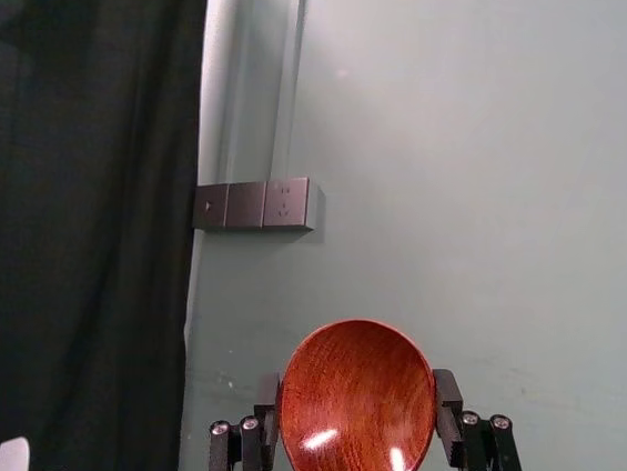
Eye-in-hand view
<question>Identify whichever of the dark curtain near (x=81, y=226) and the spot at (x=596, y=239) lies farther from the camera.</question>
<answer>The dark curtain near (x=81, y=226)</answer>
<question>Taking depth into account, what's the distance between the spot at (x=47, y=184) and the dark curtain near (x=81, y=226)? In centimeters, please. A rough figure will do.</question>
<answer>9 cm</answer>
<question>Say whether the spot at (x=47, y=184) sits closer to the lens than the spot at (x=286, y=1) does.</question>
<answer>Yes</answer>
